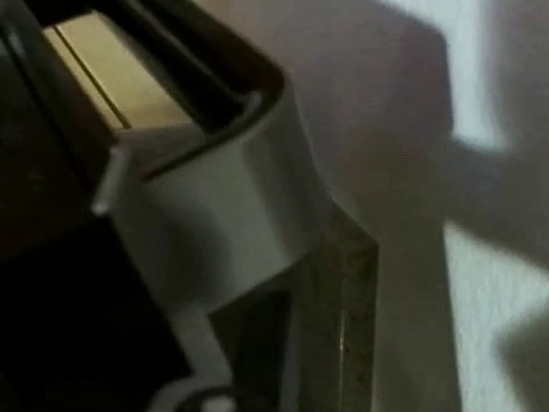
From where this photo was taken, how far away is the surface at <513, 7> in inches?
10.7 inches
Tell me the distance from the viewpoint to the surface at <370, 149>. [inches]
15.1 inches
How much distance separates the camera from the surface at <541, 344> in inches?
11.3 inches
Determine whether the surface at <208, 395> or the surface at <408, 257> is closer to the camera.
the surface at <208, 395>
